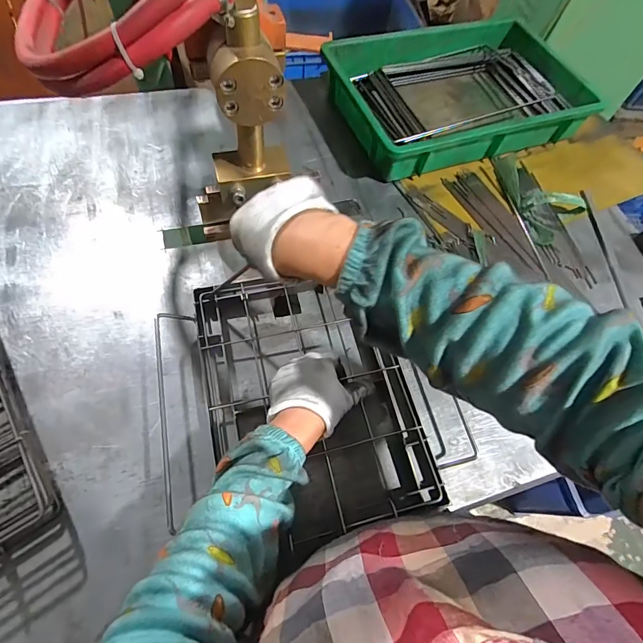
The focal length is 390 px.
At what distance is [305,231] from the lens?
0.275m

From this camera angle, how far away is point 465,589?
223mm

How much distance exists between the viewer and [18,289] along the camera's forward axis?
1.652 feet

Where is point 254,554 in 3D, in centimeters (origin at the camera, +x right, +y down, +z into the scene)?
(-5.5, 19.0, 31.6)

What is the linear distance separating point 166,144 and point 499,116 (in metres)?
0.611

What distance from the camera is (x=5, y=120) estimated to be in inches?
24.67

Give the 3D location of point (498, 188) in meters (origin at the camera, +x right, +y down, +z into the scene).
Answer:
(0.298, -0.223, 0.654)

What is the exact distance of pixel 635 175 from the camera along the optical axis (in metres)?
0.699

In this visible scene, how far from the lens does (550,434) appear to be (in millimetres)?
248

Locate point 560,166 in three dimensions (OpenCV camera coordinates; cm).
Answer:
(44.6, -29.0, 72.6)

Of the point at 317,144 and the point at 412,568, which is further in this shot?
the point at 317,144

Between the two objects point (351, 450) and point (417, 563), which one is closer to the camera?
point (417, 563)

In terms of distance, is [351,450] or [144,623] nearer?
[144,623]

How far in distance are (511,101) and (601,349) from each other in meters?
0.721

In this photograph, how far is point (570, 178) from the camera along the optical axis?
71.6 cm

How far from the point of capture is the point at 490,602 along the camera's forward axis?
209 mm

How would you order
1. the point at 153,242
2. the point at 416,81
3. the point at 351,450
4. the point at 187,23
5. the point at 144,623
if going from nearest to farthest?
1. the point at 144,623
2. the point at 187,23
3. the point at 351,450
4. the point at 153,242
5. the point at 416,81

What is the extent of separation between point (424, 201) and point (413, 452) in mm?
396

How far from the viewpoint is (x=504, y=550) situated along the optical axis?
0.237 m

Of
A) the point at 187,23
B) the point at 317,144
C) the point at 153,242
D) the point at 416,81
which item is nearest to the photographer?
the point at 187,23

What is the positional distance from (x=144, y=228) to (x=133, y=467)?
33.3cm

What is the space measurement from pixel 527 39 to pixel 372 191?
502 millimetres

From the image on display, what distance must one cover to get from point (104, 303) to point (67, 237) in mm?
129
